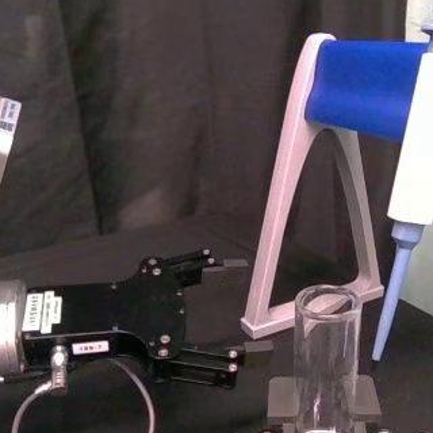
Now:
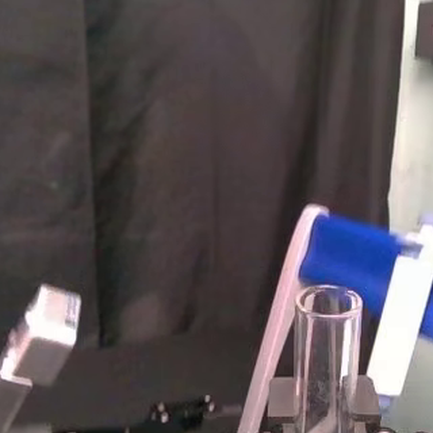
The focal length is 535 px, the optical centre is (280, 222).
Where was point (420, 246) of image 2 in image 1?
out of view
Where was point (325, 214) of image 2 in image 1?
[332, 39]
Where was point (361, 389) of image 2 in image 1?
on the gripper
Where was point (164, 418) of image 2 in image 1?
[156, 271]
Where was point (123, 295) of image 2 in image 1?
[118, 178]
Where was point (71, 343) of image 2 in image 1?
[7, 150]
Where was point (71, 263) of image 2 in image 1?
[55, 142]
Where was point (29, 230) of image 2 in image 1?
hidden
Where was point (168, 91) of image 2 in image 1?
out of view
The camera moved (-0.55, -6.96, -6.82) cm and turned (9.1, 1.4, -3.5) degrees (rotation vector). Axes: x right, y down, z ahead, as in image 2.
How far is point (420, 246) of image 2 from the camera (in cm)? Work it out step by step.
Same point in image 1: out of view, so can't triangulate
Depth by eye ≈ 38.9 cm
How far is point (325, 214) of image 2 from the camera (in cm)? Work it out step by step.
Same point in image 1: (332, 39)
Lens distortion: small
Corrected for the turn = (332, 39) rotated by (-9.1, -1.4, 3.5) degrees = (325, 133)
Parallax in y = 133 − 214 = -81 px
Pixels from centre = 133 − 222 = -89 px
Depth = (focal length × move down − pixels from centre × move ahead) / parallax = (535 × (-6.96) − (-89) × (-6.82)) / (-81) = (-3723.6 − 606.98) / (-81) = -4330.58 / (-81) = 53.5 cm
